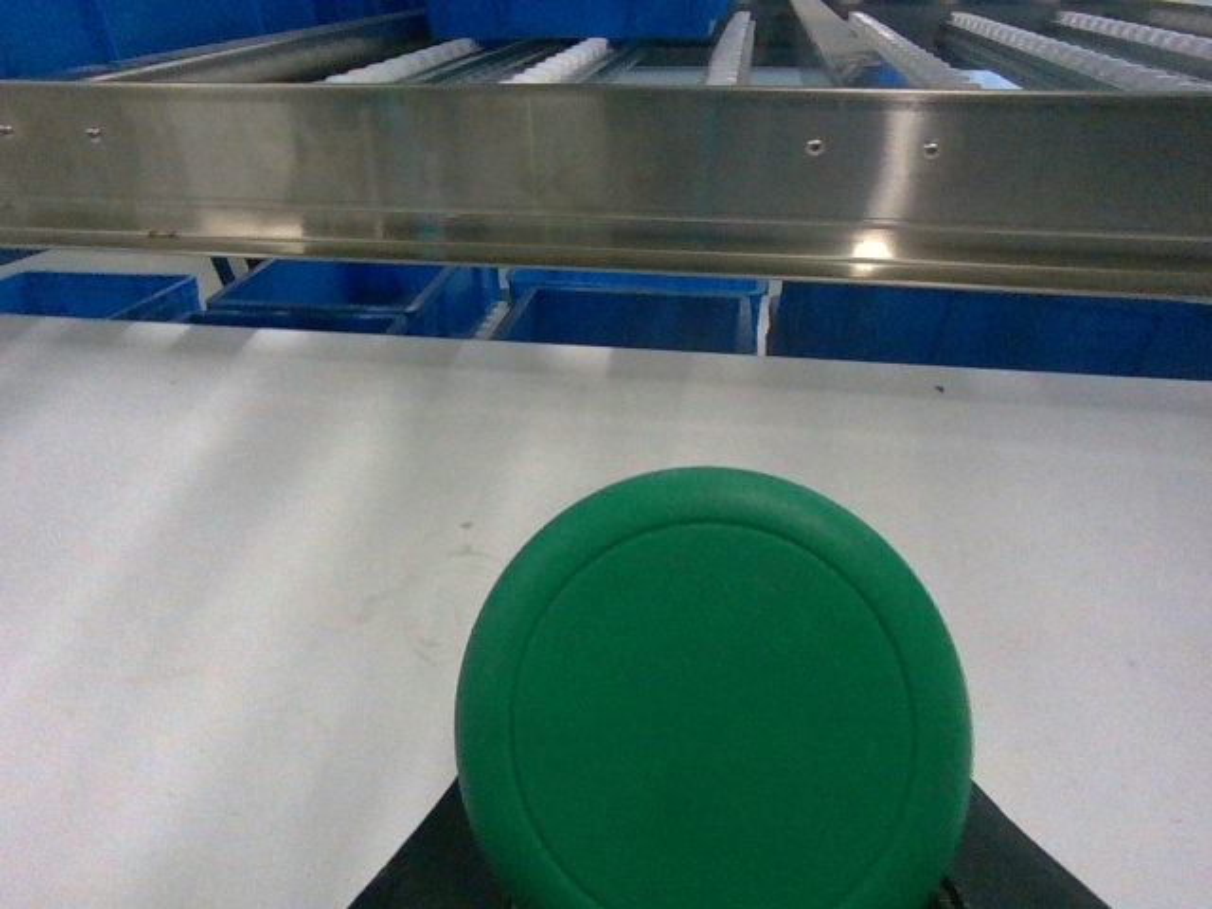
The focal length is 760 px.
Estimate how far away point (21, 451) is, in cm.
45.5
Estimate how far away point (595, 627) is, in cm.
6.3
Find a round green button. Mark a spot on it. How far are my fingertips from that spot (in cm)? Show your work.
Where the fingertips would meet: at (685, 641), depth ≈ 10.1 cm
Round green button: at (712, 701), depth ≈ 6.3 cm
Ahead = object depth - fingertip depth = 6.3 - 10.1 = -3.8 cm
Right of the fingertips ≈ -0.1 cm
Down from the fingertips ≈ -0.4 cm
Straight-line distance = sqrt(ahead^2 + right^2 + down^2) = sqrt((-3.8)^2 + (-0.1)^2 + (-0.4)^2) = 3.8 cm
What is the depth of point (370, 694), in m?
0.33
